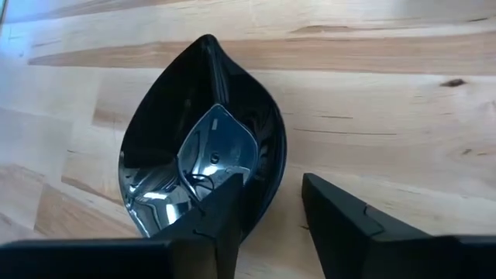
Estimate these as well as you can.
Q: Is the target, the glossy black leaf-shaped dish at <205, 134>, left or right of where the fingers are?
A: left
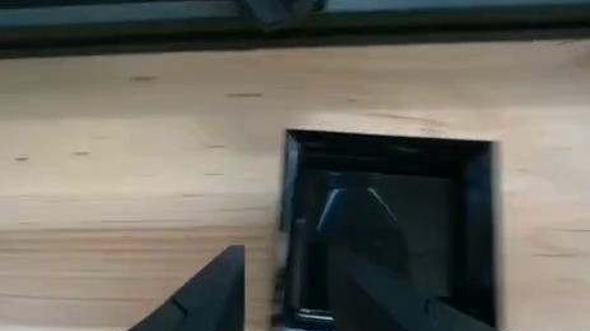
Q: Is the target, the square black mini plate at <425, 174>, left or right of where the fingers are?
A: right
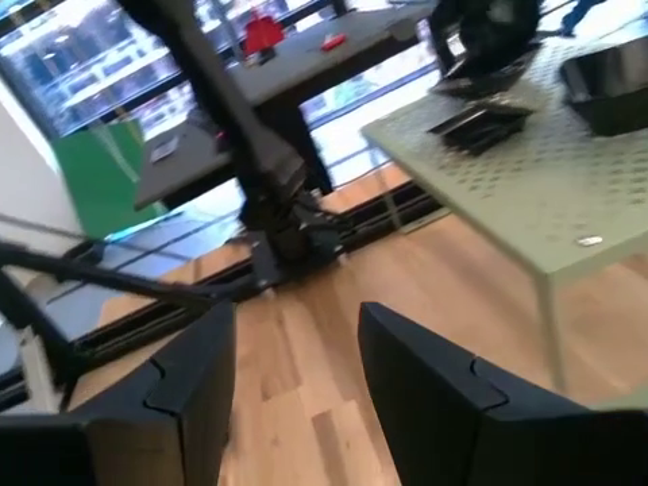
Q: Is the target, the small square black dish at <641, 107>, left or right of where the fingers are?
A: right
